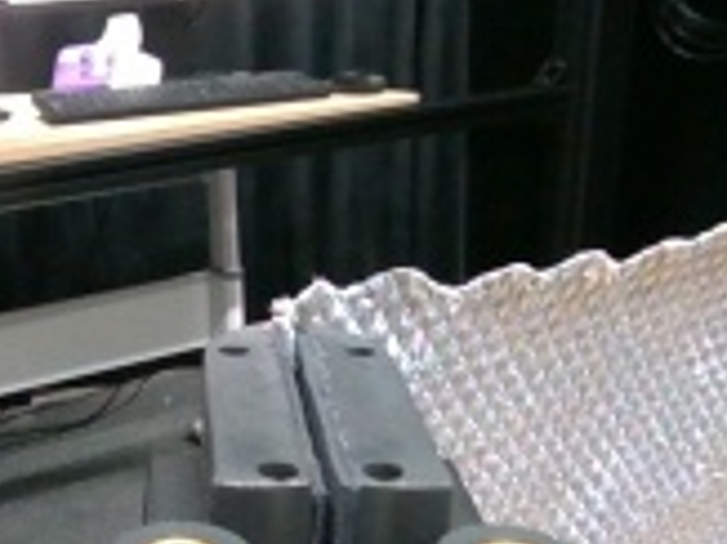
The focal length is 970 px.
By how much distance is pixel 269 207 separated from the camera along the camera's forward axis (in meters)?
2.29

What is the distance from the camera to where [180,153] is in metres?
1.13

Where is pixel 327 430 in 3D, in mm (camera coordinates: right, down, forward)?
(-3, 14, 88)

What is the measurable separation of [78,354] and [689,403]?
1638 mm

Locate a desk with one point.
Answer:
(24, 131)

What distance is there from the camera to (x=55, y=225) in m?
1.98

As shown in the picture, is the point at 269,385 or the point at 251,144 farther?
the point at 251,144

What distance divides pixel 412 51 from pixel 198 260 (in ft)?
2.64

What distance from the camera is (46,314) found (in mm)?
1643

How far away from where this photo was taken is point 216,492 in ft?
0.26

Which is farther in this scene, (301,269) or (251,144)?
(301,269)

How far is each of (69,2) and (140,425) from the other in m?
0.91

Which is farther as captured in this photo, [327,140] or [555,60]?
[555,60]

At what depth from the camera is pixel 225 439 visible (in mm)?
85

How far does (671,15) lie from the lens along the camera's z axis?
151.3 centimetres

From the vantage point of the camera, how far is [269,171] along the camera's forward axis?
2.27m

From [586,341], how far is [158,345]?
1.71m

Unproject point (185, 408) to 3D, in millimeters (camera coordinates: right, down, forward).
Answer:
(-401, 304, 2125)
